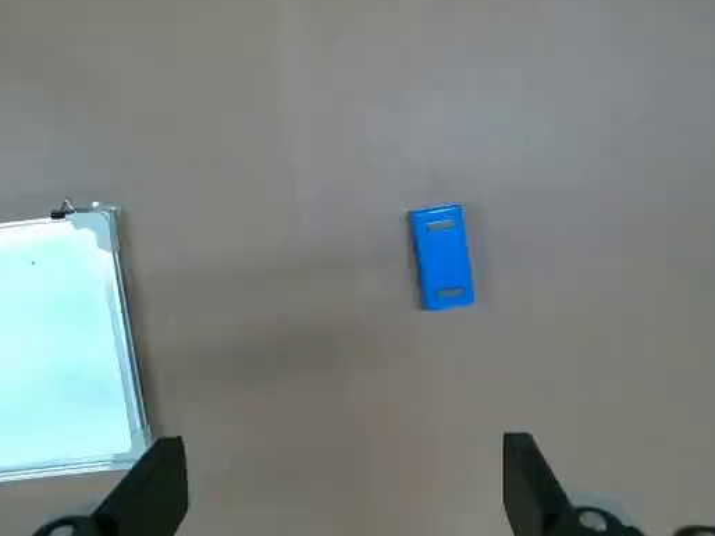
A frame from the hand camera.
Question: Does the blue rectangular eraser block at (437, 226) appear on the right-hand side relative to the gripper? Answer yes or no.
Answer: Yes

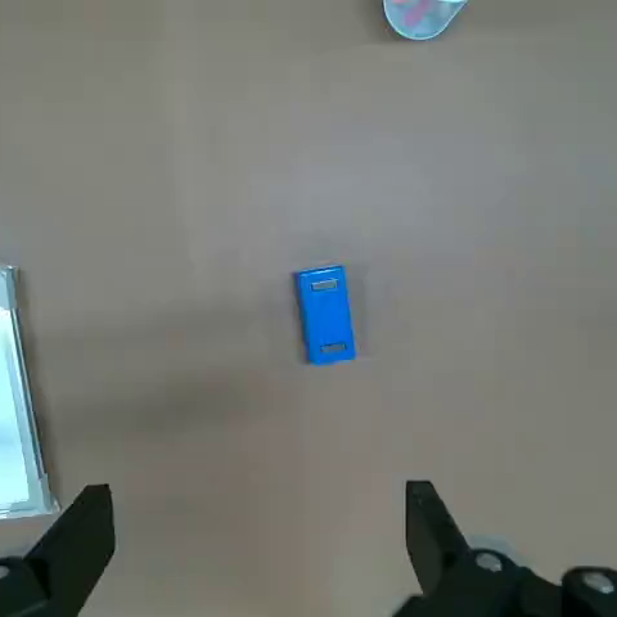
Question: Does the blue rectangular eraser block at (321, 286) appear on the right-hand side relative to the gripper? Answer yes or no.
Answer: Yes

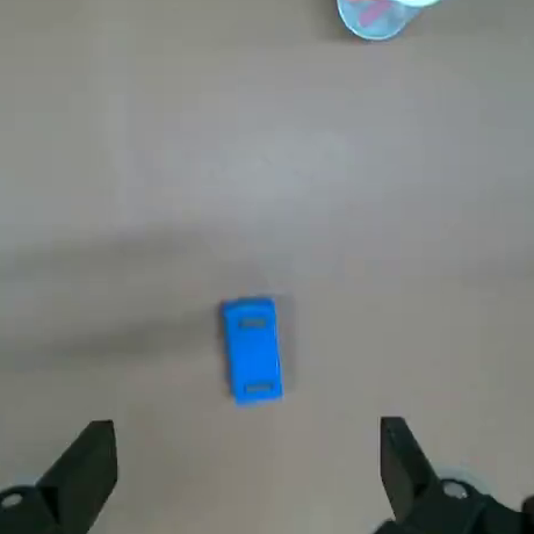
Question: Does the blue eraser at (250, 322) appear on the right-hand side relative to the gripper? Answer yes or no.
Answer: No

